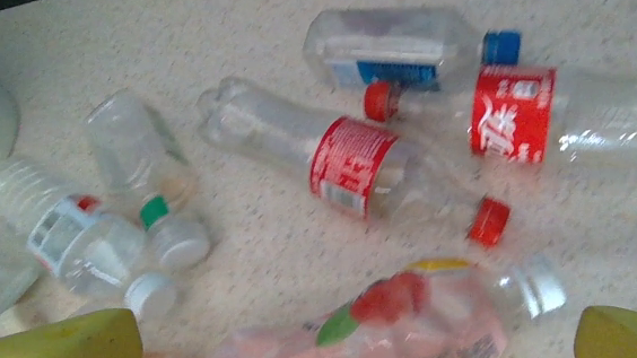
- gap between jaw tips and the blue-capped bottle located at <399, 49>?
- 263 millimeters in a straight line.
- if the hand moves 300 millimeters straight ahead, does it still fall short of the red label located at <350, 169>
- No.
- How big is the sideways gap from the hand to the white cap located at <541, 287>, and which way?
- My estimate is 98 millimeters right.
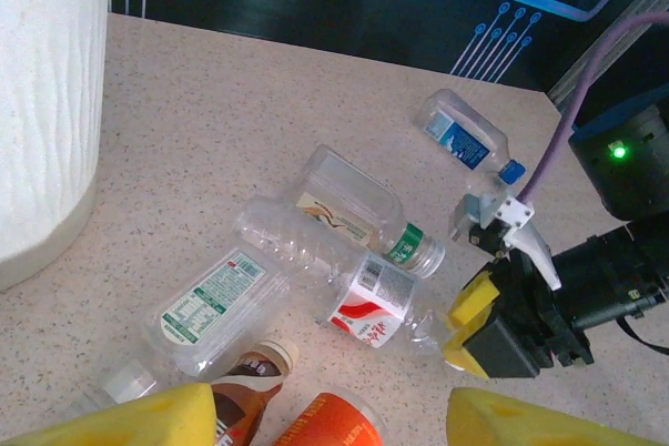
- gap between jaw tips and the green-label flattened bottle located at <209, 306>?
- 203 millimeters in a straight line.
- if the hand moves 490 millimeters straight ahead, does it still fall short of the red-and-white label located at <374, 306>
- No.
- How big is the sideways gap from the hand to the red-and-white label located at <374, 306>, and which way?
- My estimate is 34 millimeters right.
